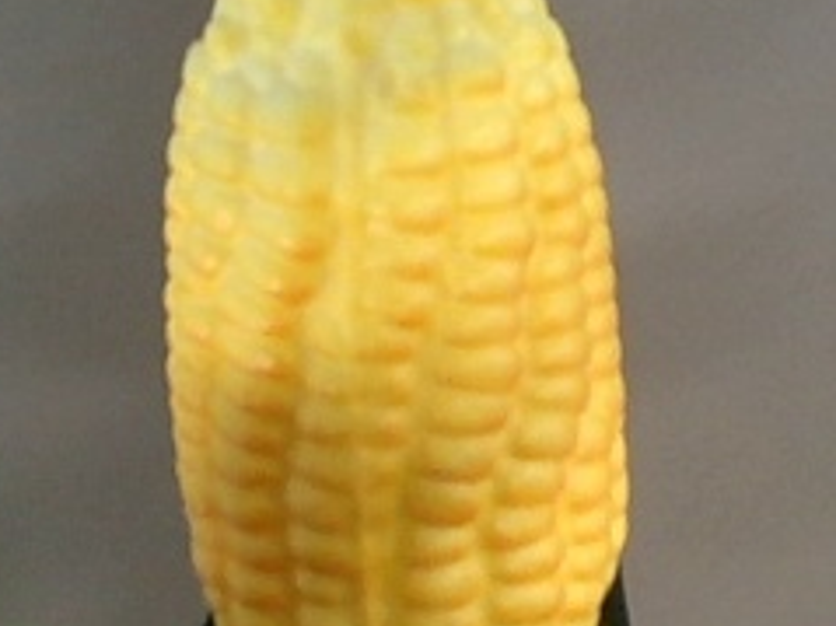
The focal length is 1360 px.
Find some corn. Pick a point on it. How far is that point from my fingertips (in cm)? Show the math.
Where the fingertips would meet: pixel (426, 624), depth: about 16.4 cm
Corn: pixel (393, 361), depth: about 11.4 cm
Forward = object depth - fingertip depth = 11.4 - 16.4 = -5.0 cm
Right of the fingertips: about 0.1 cm
Down from the fingertips: about -4.0 cm
Straight-line distance = sqrt(forward^2 + right^2 + down^2) = sqrt((-5.0)^2 + 0.1^2 + (-4.0)^2) = 6.4 cm
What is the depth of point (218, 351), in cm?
11.9
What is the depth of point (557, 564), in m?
0.12
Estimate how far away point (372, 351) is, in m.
0.11
